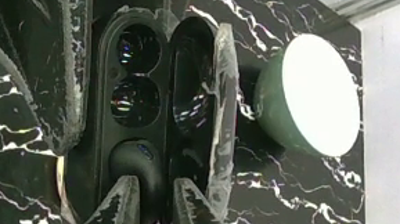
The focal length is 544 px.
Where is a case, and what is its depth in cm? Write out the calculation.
Position in the image: (136, 89)
Opposite edges: (140, 221), (176, 28)
Apparent size = sqrt((176 - 140)**2 + (221 - 28)**2) = 196 px
Physical size ~ 5.5 cm
Distance from the camera = focal length * physical size / apparent size = 544 * 5.5 / 196 = 15.3 cm
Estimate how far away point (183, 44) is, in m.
0.154
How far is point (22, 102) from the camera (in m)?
0.489
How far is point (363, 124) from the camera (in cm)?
85.6
